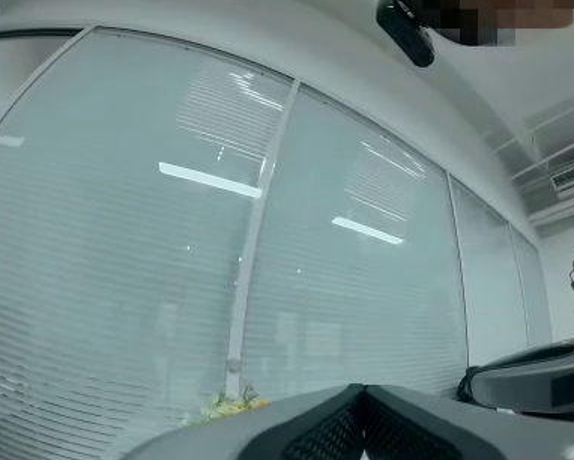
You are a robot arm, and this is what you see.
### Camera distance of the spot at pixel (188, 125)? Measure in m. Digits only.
0.804

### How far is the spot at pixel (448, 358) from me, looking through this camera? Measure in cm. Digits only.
73.7

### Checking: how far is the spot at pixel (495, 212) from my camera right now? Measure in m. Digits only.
1.412

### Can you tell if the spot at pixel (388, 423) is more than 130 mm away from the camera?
No

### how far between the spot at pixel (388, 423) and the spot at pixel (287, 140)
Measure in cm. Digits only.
95.0

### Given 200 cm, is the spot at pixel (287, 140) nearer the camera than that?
Yes

